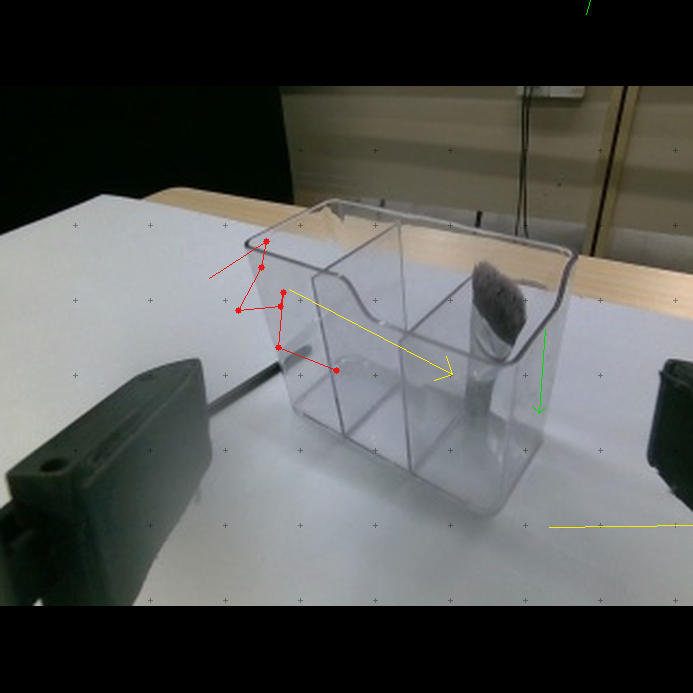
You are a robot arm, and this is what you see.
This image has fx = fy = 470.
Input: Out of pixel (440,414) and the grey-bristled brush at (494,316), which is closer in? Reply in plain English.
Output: Of pixel (440,414) and the grey-bristled brush at (494,316), the one in front from the camera's view is the grey-bristled brush at (494,316).
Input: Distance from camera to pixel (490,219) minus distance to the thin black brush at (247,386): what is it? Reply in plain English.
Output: The difference in camera distance, pixel (490,219) minus the thin black brush at (247,386), is 142.2 cm.
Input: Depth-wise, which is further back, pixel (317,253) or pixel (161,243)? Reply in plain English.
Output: Of pixel (317,253) and pixel (161,243), the more remote from the camera is pixel (161,243).
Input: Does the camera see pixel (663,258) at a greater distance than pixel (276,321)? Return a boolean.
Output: True
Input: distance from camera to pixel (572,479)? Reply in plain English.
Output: Looking through the camera, pixel (572,479) is about 20.5 cm away.
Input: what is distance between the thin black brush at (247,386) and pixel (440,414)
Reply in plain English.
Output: The vector from the thin black brush at (247,386) to pixel (440,414) has a length of 14.1 cm.
